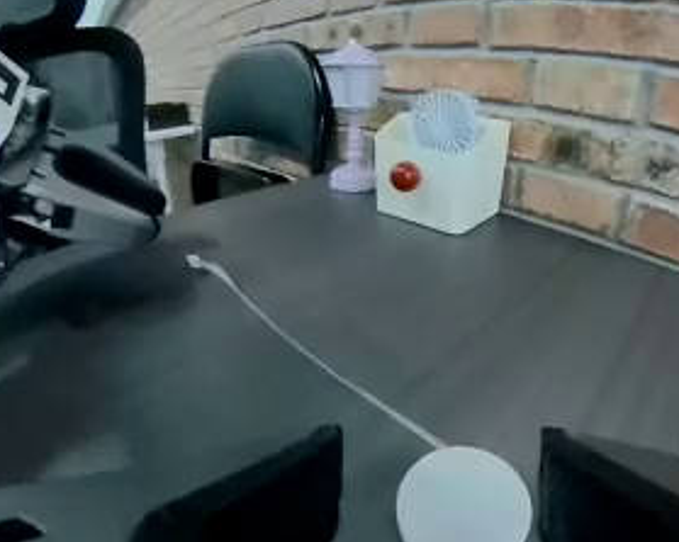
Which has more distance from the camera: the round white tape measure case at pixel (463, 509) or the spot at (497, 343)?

the spot at (497, 343)

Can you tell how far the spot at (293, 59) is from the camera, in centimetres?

~58.4 centimetres

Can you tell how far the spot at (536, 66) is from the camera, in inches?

~12.0 inches

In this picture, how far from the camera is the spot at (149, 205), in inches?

~12.2 inches

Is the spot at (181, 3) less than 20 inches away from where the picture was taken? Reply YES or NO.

NO

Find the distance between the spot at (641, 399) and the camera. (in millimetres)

~154 millimetres

